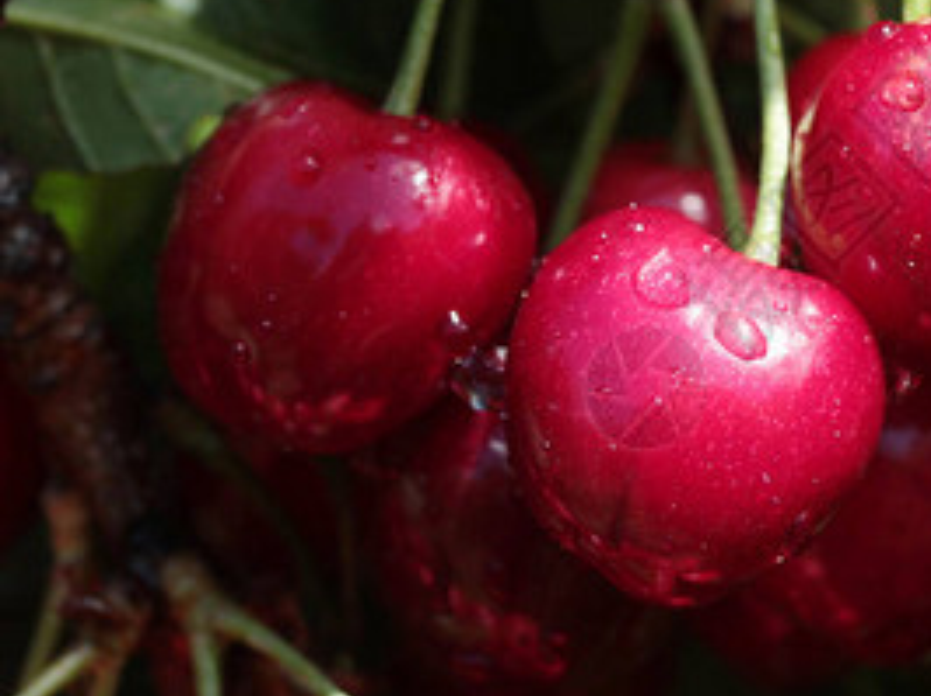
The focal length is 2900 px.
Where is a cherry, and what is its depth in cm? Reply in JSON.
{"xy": [684, 403], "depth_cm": 17.6}
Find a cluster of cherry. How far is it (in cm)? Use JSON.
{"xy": [789, 375], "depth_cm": 17.7}
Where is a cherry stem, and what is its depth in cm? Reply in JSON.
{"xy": [764, 40], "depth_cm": 19.4}
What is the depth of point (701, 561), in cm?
17.8
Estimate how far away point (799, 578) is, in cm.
20.3
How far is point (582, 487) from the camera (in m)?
0.18
